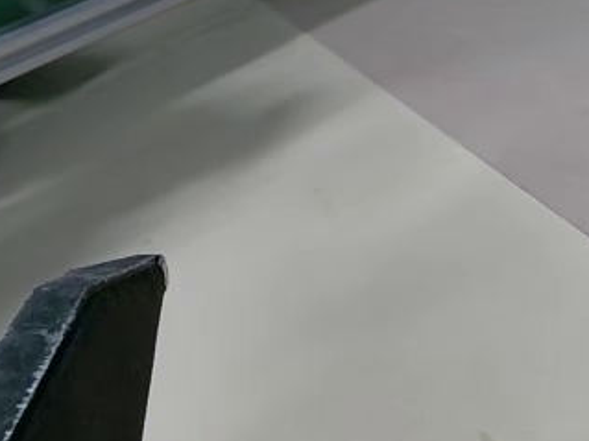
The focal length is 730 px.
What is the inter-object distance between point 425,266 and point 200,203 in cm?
11.7

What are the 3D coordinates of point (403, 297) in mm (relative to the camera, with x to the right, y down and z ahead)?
(47, 33, 310)

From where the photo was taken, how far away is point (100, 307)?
0.077m

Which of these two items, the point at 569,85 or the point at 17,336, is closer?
the point at 17,336

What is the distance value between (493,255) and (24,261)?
21.6 centimetres

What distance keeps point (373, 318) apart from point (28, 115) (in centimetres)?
24.6

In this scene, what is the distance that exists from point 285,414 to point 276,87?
22.4cm

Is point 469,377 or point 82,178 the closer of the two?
point 469,377

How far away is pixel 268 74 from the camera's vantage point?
0.447m

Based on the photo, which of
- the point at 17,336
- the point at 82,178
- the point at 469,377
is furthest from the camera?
the point at 82,178

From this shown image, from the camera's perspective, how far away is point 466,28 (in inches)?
18.48

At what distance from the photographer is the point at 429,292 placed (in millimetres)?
310

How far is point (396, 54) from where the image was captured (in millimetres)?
454

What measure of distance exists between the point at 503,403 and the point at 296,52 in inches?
10.76

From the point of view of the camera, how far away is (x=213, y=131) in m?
0.409

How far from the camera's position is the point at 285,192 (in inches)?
14.47

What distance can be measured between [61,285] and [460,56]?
403mm

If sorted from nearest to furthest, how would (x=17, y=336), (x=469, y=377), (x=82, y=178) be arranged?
(x=17, y=336), (x=469, y=377), (x=82, y=178)

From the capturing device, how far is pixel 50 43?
1.166 ft

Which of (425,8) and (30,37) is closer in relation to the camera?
(30,37)

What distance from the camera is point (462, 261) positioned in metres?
0.323

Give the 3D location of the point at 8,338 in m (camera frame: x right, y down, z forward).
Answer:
(-0.027, 0.011, 0.070)

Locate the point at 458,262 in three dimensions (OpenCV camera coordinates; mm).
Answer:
(73, 19, 322)
